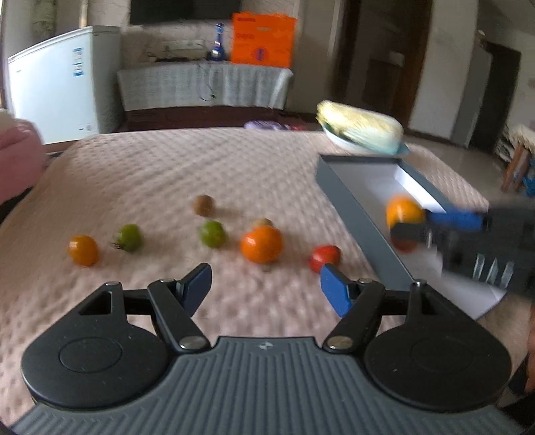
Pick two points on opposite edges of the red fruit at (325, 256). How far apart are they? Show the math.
Physical size ≈ 3.2 cm
Opposite edges: (309, 263), (340, 251)
Size in pixels = √((340 - 309)² + (263 - 251)²) = 33 px
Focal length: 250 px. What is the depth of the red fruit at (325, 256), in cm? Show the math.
Distance from the camera = focal length · physical size / size in pixels = 250 · 3.2 / 33 = 24.2 cm
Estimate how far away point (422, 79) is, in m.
1.97
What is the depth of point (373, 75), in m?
2.85
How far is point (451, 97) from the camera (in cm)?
210.3
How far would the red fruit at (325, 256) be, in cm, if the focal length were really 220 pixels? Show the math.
Distance from the camera = focal length · physical size / size in pixels = 220 · 3.2 / 33 = 21.3 cm
